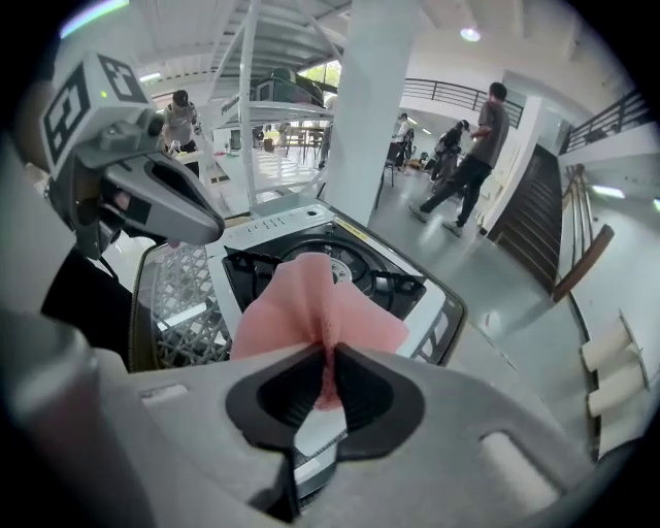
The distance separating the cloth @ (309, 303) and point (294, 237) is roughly 16.0 cm.
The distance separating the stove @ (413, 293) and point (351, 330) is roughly 13.3 cm.
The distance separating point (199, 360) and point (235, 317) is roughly 14.3 cm.
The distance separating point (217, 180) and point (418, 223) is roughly 335.0 cm.
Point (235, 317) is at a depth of 14.5 cm.
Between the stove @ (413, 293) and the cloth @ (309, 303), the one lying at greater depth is the stove.
